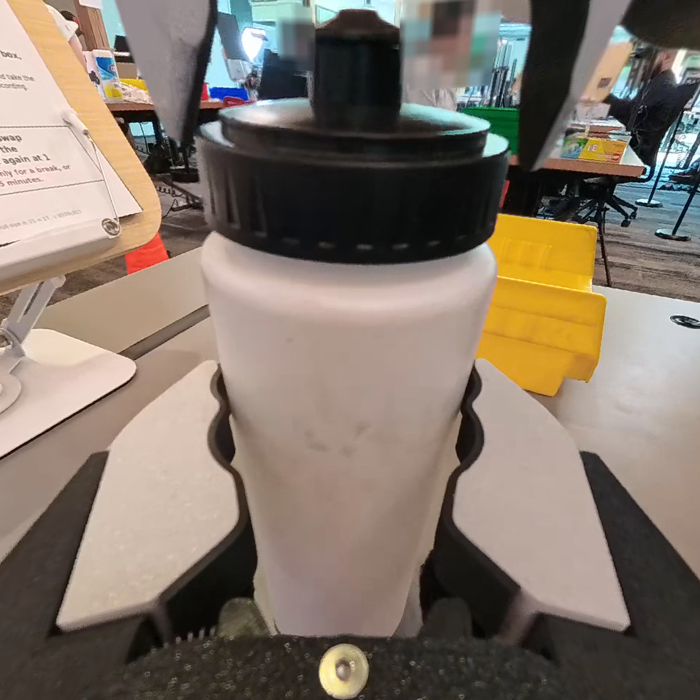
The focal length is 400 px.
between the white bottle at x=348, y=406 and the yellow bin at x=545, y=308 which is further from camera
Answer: That's the yellow bin.
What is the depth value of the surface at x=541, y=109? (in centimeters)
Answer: Around 11.1 centimeters.
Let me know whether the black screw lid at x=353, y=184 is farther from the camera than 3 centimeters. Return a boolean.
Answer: true
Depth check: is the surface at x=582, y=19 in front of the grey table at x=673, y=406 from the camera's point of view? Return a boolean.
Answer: true
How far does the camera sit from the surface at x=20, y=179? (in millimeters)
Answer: It's 270 millimeters away.
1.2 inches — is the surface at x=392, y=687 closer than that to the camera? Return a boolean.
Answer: false
